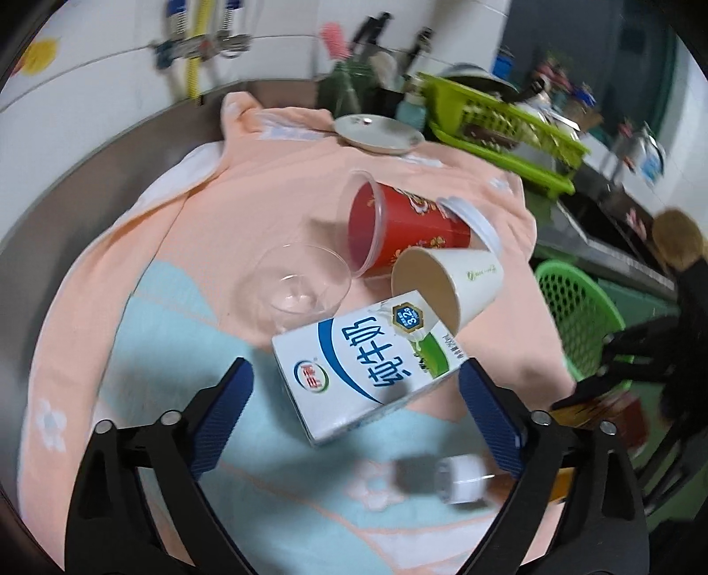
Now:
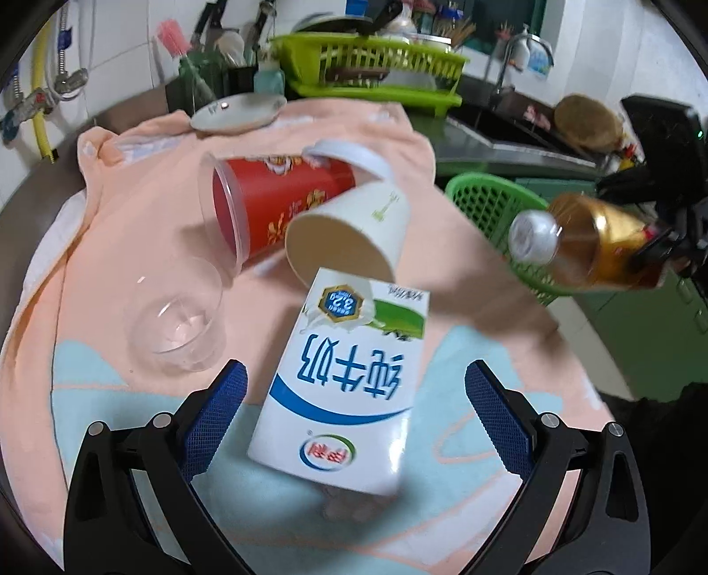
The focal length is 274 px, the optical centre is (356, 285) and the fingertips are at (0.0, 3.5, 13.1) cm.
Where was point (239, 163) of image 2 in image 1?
[390, 191]
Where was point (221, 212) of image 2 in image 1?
[356, 222]
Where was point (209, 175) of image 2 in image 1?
[356, 187]
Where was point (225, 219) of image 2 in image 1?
[358, 229]
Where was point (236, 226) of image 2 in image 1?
[375, 242]
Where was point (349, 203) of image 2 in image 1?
[454, 255]
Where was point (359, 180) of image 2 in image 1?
[472, 244]
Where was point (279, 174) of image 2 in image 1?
[418, 213]
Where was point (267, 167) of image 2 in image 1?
[410, 203]
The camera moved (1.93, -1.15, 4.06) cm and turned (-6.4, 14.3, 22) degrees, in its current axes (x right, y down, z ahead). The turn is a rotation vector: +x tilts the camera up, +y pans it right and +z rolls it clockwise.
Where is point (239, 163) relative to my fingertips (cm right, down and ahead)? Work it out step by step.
Same point in image 1: (390, 191)
Lens distortion: too large to triangulate
Estimated depth ~ 15.3 cm
Right of the camera ~ -7.6 cm
Down from the camera ~ -7.9 cm
From the fingertips = (right, down, depth) - fingertips = (-7.6, -7.9, 15.3) - (0.0, 3.5, 13.1) = (-7.6, -11.4, 2.2) cm
Would closing now pinch that exact spot? no
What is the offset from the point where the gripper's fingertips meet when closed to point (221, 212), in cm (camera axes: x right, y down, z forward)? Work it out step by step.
Same point in image 1: (356, 222)
Lens distortion: too large to triangulate
Estimated depth ~ 19.1 cm
Right of the camera ~ -10.6 cm
Down from the camera ~ -5.8 cm
From the fingertips = (right, down, depth) - fingertips = (-10.6, -5.8, 19.1) - (0.0, 3.5, 13.1) = (-10.6, -9.3, 6.0) cm
Would closing now pinch that exact spot? no
